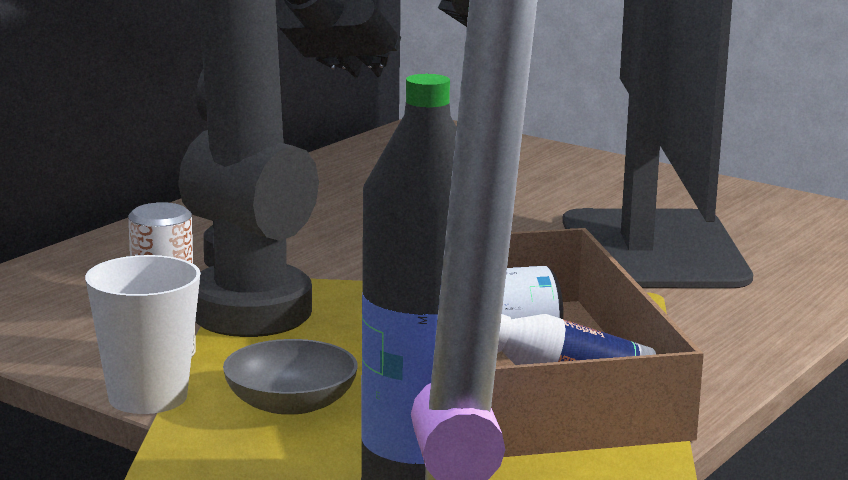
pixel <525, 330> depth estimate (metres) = 1.35
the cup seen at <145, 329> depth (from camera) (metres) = 1.34
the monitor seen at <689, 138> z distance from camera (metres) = 1.56
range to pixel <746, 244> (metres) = 1.79
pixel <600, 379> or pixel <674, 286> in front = pixel <600, 379>
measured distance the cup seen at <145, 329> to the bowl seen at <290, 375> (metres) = 0.15
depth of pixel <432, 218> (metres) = 1.15
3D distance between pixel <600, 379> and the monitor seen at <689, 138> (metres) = 0.34
